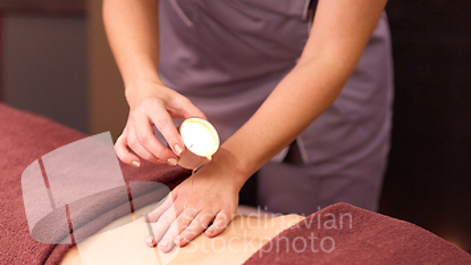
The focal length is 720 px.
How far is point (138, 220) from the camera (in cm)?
104.4
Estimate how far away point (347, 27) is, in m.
1.07
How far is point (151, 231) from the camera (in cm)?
101.6
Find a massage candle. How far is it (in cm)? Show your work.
Position in the image: (197, 142)
Edges: (193, 168), (201, 119)
Apparent size = sqrt((201 - 193)^2 + (168 - 119)^2) = 50 px
True size ≈ 6.5 cm
Depth = focal length * true size / apparent size = 720 * 6.5 / 50 = 93.6 cm
